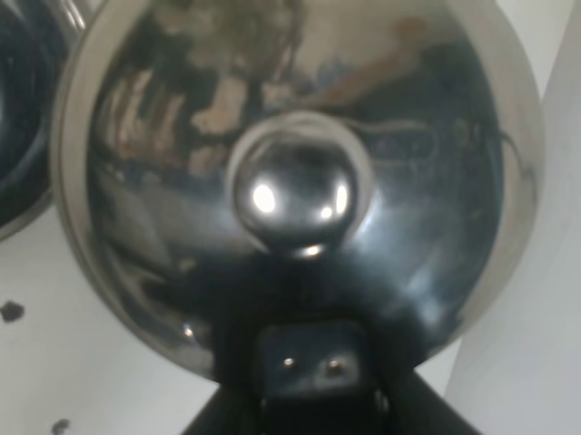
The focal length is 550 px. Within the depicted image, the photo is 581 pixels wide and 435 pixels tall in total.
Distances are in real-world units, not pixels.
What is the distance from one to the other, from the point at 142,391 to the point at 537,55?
30.7cm

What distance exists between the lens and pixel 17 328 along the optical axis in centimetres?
19.0

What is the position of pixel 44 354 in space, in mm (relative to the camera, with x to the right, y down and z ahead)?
(-90, 49, 203)

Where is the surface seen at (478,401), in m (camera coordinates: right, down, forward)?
(0.184, 0.175, 0.535)

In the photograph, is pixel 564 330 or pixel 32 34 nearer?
pixel 32 34

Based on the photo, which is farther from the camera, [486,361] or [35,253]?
[486,361]

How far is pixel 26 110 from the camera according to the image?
0.503ft

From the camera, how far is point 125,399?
0.800ft

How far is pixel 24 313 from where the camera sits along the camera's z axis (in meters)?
0.189

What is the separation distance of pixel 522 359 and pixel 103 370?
40.0 cm

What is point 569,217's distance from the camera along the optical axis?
1.502 feet

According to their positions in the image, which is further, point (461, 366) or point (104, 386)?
point (461, 366)

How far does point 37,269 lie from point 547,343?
438mm

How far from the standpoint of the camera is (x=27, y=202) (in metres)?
0.167

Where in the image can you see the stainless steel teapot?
(295,181)

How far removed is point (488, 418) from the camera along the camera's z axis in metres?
0.528

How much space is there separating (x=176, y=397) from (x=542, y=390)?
35.4 centimetres

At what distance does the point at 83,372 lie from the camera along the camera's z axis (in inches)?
8.63
